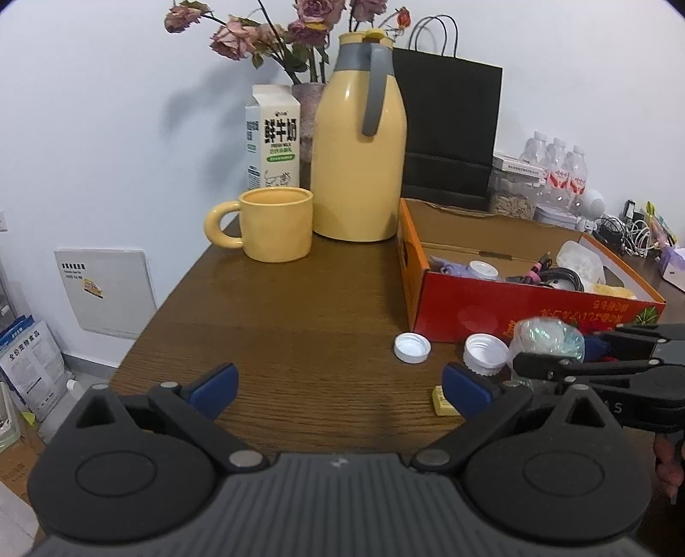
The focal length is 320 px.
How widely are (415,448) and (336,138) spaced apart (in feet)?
1.227

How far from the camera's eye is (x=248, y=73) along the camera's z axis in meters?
0.551

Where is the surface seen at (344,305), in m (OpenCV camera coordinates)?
(0.004, 0.018, 0.324)

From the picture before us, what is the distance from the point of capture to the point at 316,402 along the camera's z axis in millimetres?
216

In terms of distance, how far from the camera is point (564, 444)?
0.175 ft

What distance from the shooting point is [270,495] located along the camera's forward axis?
0.048 metres

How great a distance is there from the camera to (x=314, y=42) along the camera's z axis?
0.382 m

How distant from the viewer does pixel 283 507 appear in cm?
4.5

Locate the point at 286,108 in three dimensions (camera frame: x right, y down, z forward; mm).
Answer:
(-87, -287, 451)

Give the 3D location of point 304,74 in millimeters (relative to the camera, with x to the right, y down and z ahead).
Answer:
(-65, -382, 481)

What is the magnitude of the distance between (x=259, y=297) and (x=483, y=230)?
1.102 ft

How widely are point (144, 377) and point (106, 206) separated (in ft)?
2.449

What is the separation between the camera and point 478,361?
237mm

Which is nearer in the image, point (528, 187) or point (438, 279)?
point (438, 279)

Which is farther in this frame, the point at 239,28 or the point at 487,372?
the point at 239,28

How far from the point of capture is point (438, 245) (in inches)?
18.16

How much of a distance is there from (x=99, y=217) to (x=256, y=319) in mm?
771

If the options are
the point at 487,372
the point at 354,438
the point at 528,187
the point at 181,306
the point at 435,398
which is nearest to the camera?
the point at 354,438

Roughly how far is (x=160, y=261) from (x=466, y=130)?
2.637 feet

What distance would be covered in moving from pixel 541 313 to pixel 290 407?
23.0cm

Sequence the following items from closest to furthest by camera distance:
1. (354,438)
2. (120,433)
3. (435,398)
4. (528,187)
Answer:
(120,433)
(354,438)
(435,398)
(528,187)

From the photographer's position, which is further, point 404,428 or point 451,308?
point 451,308

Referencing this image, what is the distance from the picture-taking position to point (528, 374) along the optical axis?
0.605 feet
